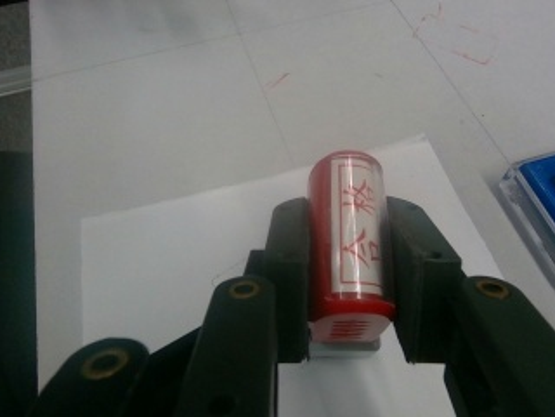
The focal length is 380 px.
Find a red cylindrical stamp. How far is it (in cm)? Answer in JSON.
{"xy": [351, 306], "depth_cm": 8.2}
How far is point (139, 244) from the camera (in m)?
0.14
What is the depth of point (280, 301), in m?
0.08
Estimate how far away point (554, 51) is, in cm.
20.3
